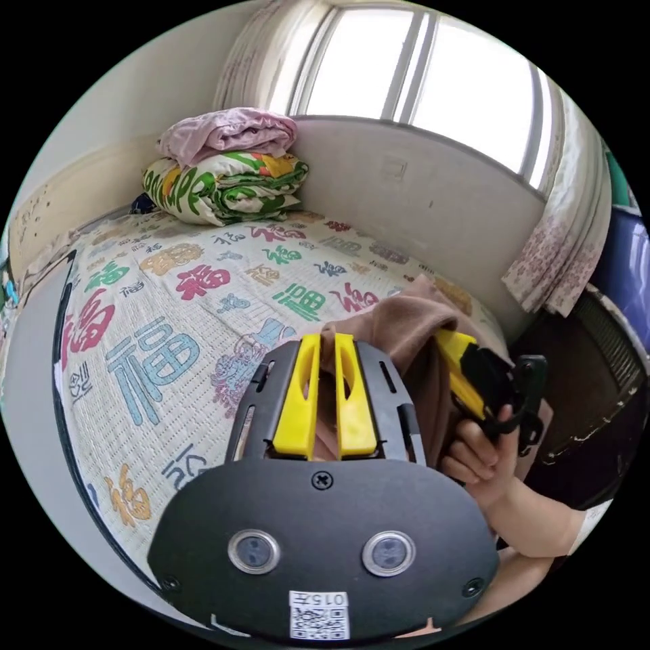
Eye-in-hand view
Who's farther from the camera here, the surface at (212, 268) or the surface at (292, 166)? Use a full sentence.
Looking at the surface at (212, 268) and the surface at (292, 166), the one further back is the surface at (292, 166).

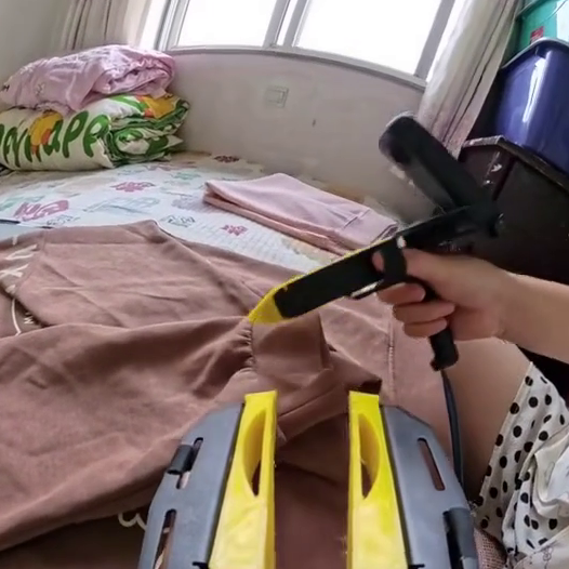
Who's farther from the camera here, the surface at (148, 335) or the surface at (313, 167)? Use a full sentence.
Looking at the surface at (148, 335) and the surface at (313, 167), the one further back is the surface at (313, 167).

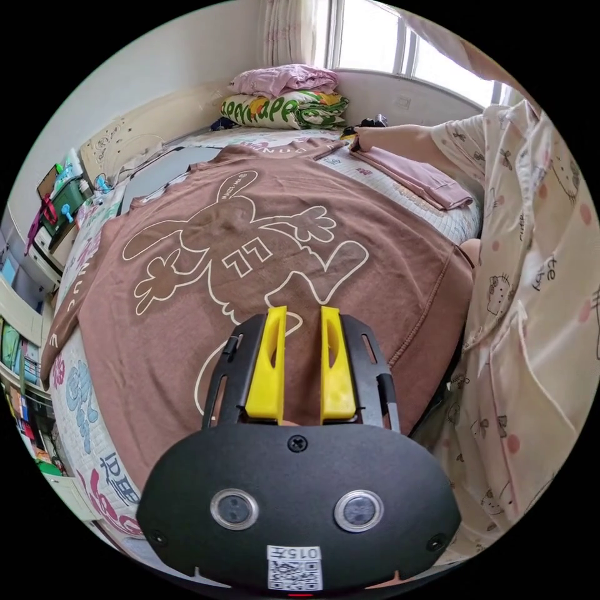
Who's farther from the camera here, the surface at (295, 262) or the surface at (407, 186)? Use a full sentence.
Looking at the surface at (295, 262) and the surface at (407, 186), the one further back is the surface at (407, 186).

